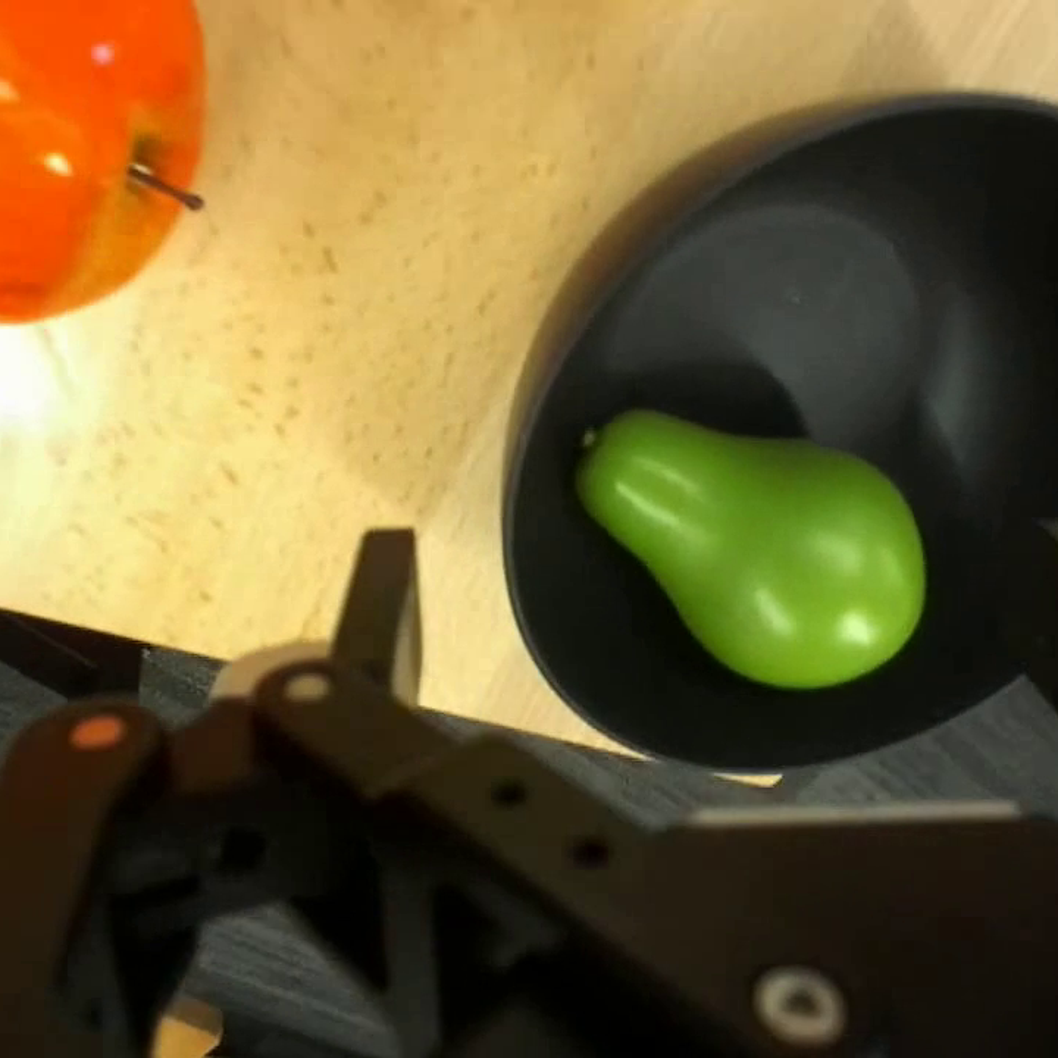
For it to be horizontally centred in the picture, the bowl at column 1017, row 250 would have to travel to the left.
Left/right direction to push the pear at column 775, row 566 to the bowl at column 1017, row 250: right.
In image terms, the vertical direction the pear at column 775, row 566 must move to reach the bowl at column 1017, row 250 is up.
